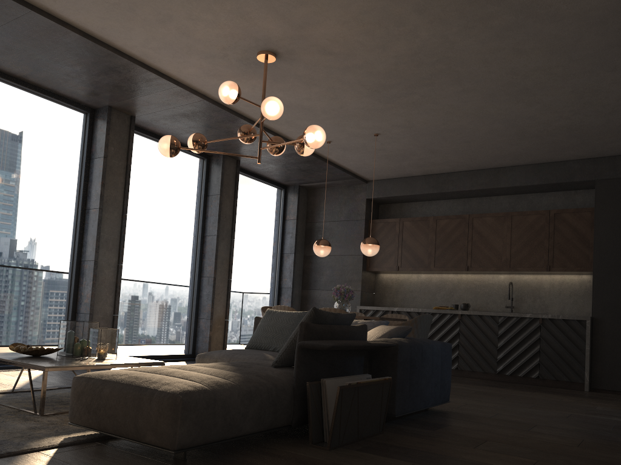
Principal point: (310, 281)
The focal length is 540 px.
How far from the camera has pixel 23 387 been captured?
14.3ft

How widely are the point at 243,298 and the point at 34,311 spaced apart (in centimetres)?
340

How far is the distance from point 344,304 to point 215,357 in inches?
93.5

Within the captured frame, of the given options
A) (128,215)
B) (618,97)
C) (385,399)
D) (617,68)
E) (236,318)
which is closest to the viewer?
(385,399)

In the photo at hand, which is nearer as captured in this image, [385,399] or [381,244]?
[385,399]

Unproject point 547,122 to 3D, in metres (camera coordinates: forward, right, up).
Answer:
(5.97, 2.65, 1.78)

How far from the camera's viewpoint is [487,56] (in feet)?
15.2

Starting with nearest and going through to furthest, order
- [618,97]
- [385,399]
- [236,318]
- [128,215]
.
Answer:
1. [385,399]
2. [618,97]
3. [128,215]
4. [236,318]

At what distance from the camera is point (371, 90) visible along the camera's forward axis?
5.44 meters

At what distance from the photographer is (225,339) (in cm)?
784

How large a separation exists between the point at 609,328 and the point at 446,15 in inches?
184

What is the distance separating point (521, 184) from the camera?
7.55 m

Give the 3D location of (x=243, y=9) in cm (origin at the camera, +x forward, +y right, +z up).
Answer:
(413, -52, 210)

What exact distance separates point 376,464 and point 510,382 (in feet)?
17.1

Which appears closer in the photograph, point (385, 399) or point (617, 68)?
point (385, 399)

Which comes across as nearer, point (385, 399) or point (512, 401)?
point (385, 399)

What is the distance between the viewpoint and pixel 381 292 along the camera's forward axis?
30.1 ft

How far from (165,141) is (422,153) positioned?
3981mm

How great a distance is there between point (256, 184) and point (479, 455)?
6.65 m

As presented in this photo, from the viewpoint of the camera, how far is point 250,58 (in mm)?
4920

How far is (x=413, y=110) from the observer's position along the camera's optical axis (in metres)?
5.88

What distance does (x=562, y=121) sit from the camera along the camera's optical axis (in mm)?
5926

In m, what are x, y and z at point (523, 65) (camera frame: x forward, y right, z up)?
(4.73, 1.88, 1.91)
